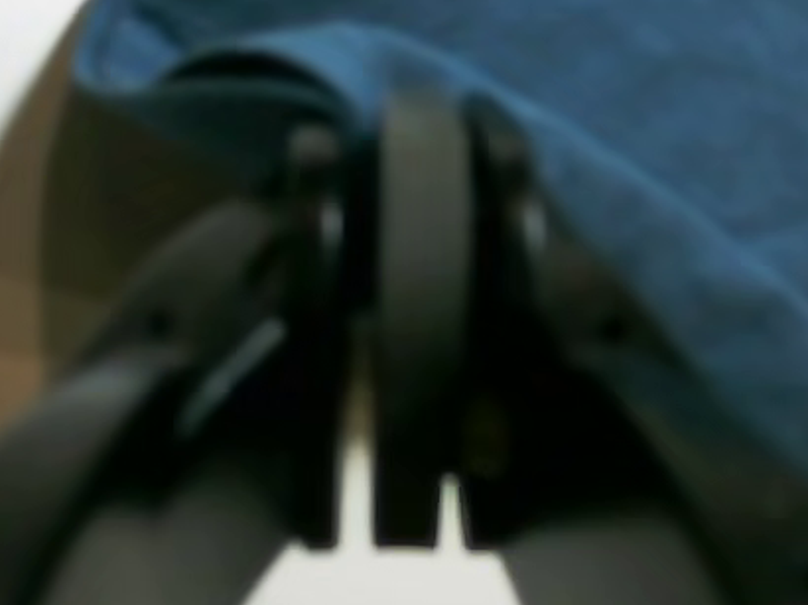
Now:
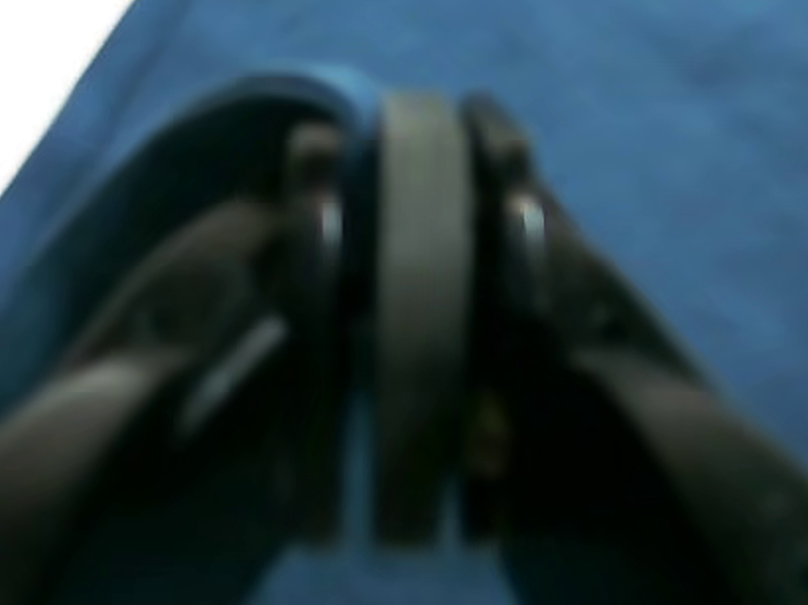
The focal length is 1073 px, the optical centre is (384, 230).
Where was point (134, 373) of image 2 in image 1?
on the gripper
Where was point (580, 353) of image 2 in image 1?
on the gripper
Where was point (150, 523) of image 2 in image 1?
on the gripper
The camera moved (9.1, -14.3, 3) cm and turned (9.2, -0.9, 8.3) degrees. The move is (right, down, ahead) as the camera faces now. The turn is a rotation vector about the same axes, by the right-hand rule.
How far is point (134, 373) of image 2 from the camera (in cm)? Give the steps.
Same point in image 1: it moves with the camera, so can't triangulate
Depth: about 8.0 cm
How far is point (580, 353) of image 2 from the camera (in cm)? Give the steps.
Same point in image 1: it moves with the camera, so can't triangulate
Depth: about 8.3 cm
